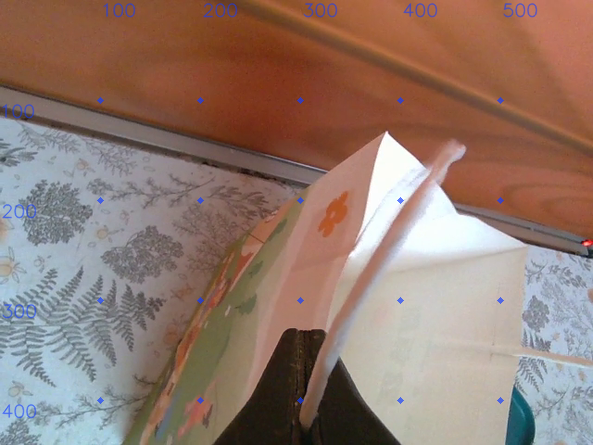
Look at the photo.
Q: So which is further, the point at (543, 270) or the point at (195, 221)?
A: point at (543, 270)
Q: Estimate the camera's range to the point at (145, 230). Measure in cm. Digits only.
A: 36.7
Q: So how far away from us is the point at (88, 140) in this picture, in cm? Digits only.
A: 36.6
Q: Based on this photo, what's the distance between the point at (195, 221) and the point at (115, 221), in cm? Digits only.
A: 7.8
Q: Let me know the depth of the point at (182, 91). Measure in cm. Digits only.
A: 36.5
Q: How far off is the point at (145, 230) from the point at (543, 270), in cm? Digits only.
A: 65.2
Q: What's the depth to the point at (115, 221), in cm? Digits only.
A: 35.7
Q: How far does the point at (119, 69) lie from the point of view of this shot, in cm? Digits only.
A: 33.9
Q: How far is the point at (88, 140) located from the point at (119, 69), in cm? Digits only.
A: 8.0
